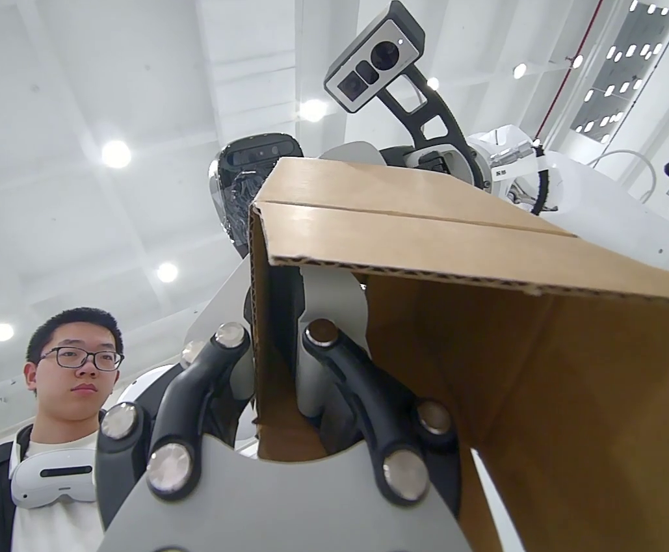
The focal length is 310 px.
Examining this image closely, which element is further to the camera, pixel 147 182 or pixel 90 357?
pixel 147 182

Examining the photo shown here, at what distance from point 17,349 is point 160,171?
4.840 m

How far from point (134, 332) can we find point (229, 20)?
552.7 cm

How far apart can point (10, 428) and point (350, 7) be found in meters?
9.790

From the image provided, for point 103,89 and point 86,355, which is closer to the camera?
point 86,355

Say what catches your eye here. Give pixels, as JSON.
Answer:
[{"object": "carton", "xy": [478, 350]}]

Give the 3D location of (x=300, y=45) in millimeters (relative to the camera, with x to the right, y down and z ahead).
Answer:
(-500, -3267, 4188)

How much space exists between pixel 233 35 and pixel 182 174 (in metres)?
2.065

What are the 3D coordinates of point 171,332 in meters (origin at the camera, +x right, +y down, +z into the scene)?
(-3.410, 1.213, 6.087)

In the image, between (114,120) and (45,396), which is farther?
(114,120)

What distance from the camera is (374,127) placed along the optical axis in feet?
16.815

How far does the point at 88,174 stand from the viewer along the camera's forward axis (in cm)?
394.4

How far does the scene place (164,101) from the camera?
12.388 ft

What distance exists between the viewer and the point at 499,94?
20.266 feet

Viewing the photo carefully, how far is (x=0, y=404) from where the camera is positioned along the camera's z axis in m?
5.621

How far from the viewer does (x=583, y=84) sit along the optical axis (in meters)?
6.452

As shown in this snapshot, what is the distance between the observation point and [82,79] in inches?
127.48

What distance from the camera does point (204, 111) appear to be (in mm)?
4065
